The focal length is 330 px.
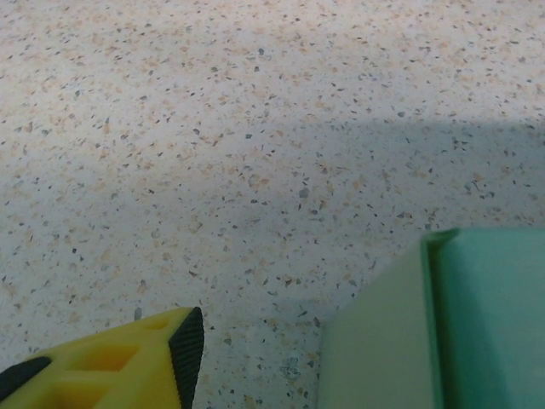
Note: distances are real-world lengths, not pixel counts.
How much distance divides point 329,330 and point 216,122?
0.107 metres

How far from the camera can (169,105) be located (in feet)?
0.548

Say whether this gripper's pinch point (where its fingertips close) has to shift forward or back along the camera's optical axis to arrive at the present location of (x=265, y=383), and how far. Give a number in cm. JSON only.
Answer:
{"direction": "forward", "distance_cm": 2.9}

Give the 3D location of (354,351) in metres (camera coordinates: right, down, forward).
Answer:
(0.022, 0.040, 0.090)

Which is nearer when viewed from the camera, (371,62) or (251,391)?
(251,391)

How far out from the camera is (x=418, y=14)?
0.594ft

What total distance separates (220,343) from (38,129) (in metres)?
0.140

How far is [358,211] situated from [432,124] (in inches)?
2.29

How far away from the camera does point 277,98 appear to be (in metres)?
0.166

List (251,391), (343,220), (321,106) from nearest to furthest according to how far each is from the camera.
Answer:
(251,391) → (343,220) → (321,106)

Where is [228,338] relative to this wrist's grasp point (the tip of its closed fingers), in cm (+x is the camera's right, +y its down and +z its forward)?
(-1.8, 1.8, 3.5)

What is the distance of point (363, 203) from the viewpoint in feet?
0.475

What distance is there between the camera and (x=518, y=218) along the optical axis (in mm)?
139

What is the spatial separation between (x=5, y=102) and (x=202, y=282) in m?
0.145

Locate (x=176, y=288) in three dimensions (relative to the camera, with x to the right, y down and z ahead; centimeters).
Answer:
(-3.9, 3.5, 13.6)

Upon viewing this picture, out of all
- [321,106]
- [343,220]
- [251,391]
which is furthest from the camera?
[321,106]

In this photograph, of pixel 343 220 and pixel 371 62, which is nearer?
pixel 343 220

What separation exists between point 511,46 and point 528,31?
0.047 ft

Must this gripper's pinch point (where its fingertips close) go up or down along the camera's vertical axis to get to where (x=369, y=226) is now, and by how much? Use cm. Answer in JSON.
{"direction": "up", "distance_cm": 2.5}

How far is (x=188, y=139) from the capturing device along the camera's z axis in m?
0.160

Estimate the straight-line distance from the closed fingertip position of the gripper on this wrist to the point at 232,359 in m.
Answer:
0.044

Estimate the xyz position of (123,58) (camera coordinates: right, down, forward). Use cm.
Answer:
(-8.1, -7.9, 17.9)

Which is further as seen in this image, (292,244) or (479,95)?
(479,95)

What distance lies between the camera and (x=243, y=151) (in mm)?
156

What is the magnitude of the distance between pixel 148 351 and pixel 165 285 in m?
0.073

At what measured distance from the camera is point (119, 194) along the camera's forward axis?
0.151 metres

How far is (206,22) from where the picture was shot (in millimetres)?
185
